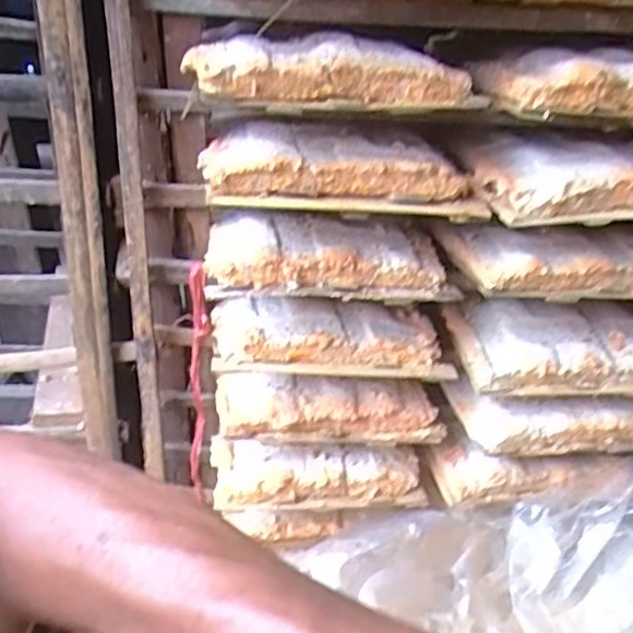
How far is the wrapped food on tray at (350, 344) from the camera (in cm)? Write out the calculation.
Endpoints: (211, 334), (439, 342)
Actual size ≈ 22.6 cm
Size in the image = √((439 - 211)² + (342 - 334)²) = 228 px
Focal length ≈ 670 px
Depth = focal length × actual size / size in the image = 670 × 22.6 / 228 = 66.4 cm
